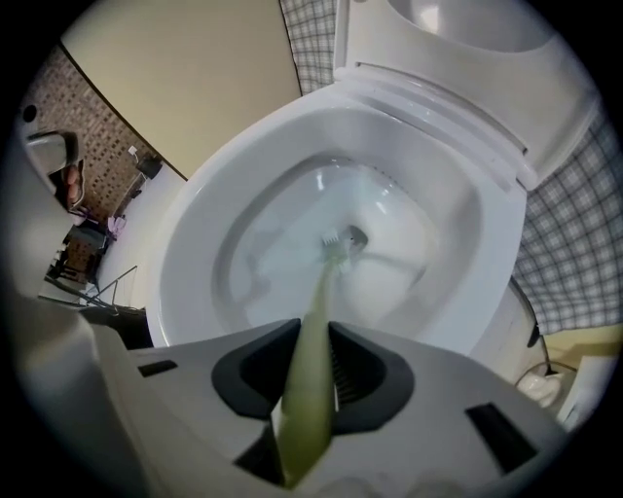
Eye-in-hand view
The nearer to the camera, of the spot at (x=297, y=252) and the spot at (x=247, y=160), is the spot at (x=247, y=160).
The spot at (x=226, y=167) and the spot at (x=326, y=206) are 21.3 cm apart.
Between the spot at (x=326, y=206) and the spot at (x=226, y=167), the one that lies farther from the camera is the spot at (x=326, y=206).
In camera coordinates, the spot at (x=215, y=196) has a depth of 16.0 cm.
Given the spot at (x=436, y=173) and the spot at (x=375, y=166), the farther one from the lens is the spot at (x=375, y=166).
